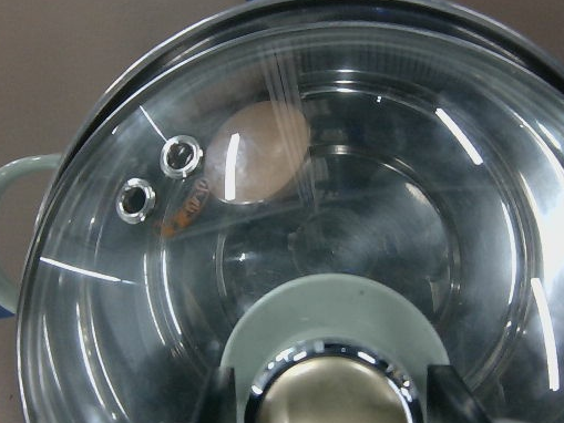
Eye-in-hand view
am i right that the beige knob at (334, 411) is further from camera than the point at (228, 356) Nope
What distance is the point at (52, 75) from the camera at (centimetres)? ~32.9 cm
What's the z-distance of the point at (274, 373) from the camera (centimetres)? ~14.0 cm
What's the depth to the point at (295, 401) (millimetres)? ~137 mm
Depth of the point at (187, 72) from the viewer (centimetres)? ~18.8 cm
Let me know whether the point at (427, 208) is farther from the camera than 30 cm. Nope
